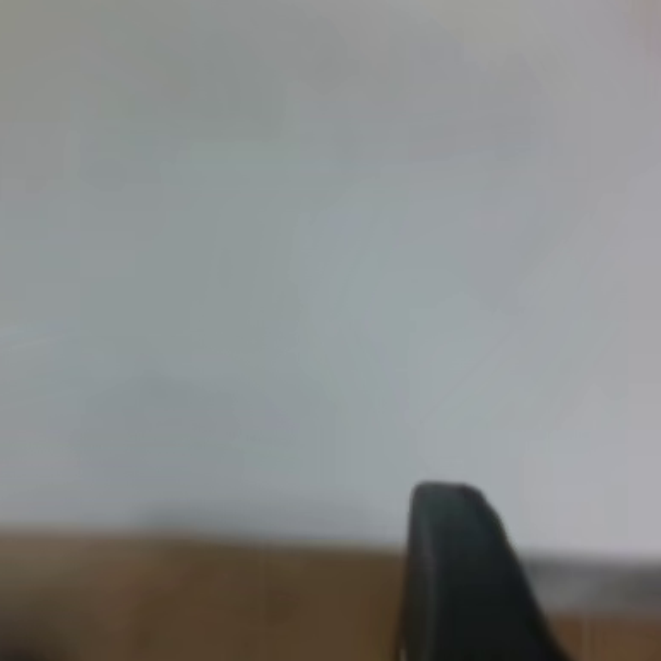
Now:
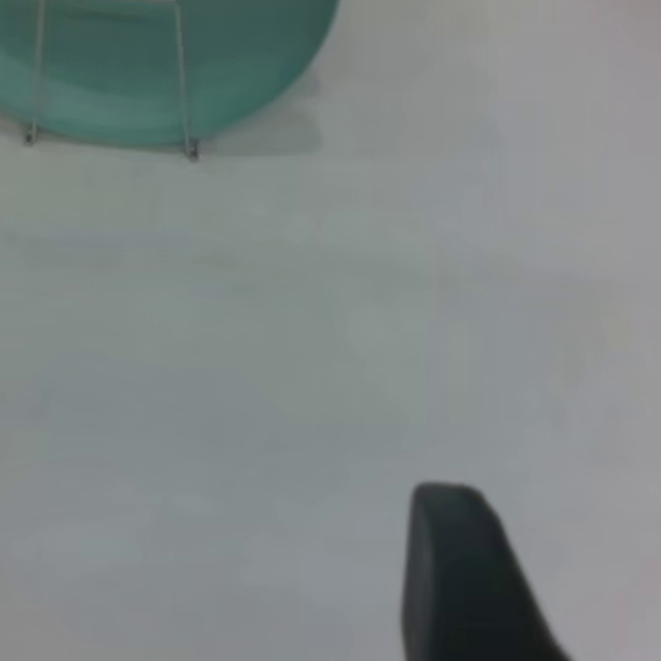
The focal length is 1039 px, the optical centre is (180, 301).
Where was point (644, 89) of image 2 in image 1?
out of view
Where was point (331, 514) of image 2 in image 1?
[254, 302]
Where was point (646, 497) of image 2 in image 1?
[555, 280]
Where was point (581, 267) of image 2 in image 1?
[527, 36]
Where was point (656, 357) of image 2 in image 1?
[588, 135]
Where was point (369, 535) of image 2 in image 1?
[289, 321]
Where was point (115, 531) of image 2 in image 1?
[46, 321]
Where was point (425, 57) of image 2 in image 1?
out of view
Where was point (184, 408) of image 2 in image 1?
[112, 195]
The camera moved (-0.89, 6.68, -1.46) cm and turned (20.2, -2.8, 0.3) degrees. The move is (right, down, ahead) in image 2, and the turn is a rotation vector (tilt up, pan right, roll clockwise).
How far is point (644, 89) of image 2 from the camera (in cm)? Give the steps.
Same point in image 1: out of view, so can't triangulate
Depth ~ 57.1 cm
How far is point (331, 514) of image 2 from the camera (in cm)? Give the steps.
Same point in image 1: (254, 302)
Lens distortion: small
With the camera's turn undone = (254, 302) rotated by (-20.2, 2.8, -0.3) degrees = (313, 685)
Parallax in y = 685 - 514 = 171 px
Pixels from centre = 685 - 301 = 384 px
Depth = (focal length * move down - pixels from centre * move ahead) / parallax = (1039 * 6.68 - 384 * (-1.46)) / 171 = (6940.52 - (-560.64)) / 171 = 7501.16 / 171 = 43.9 cm
